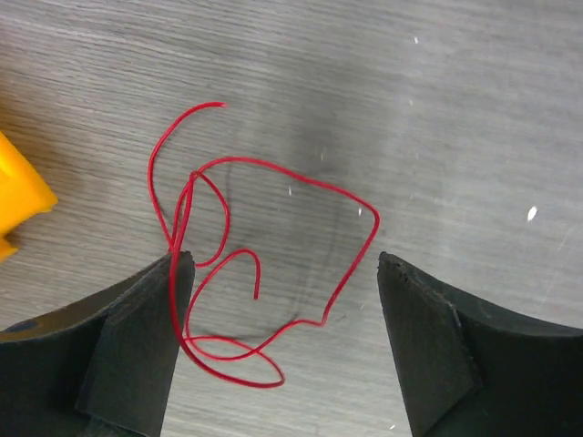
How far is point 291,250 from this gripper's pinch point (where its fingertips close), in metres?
0.028

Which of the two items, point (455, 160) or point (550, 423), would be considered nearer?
point (550, 423)

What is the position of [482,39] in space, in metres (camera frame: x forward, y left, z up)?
(0.151, -0.081, 0.077)

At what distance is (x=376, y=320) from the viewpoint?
0.598 feet

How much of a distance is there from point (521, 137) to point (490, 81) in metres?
0.029

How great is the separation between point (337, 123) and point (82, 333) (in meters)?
0.128

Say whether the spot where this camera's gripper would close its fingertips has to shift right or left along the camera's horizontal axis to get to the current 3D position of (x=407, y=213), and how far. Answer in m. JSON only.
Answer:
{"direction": "right", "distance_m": 0.058}

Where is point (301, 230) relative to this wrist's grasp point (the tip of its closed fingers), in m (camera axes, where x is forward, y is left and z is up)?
(0.025, -0.008, 0.013)

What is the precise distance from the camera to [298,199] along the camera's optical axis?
0.560ft

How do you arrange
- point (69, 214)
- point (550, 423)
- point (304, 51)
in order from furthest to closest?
1. point (69, 214)
2. point (304, 51)
3. point (550, 423)

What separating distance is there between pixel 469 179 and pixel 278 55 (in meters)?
0.103

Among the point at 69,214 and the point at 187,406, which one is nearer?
the point at 69,214

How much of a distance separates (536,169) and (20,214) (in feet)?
0.730

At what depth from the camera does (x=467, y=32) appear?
15.0 centimetres

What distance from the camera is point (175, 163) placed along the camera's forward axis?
170 millimetres

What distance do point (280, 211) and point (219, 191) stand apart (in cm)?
3.0

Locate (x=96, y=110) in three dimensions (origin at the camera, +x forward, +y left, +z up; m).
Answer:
(0.167, 0.092, 0.052)

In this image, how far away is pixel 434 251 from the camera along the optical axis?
172 mm

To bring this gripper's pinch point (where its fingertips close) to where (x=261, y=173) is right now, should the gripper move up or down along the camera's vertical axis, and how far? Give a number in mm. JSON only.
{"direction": "up", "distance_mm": 40}

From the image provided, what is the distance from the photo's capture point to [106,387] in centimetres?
8.3

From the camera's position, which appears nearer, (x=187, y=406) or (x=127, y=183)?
(x=127, y=183)

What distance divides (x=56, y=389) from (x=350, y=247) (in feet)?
0.433

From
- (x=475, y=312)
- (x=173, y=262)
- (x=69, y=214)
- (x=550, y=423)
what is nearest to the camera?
(x=550, y=423)

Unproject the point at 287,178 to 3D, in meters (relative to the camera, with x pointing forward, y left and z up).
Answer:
(0.169, 0.002, 0.020)

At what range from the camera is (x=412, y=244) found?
0.565 ft

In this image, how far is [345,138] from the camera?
0.163 m

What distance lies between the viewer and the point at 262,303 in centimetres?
18.4
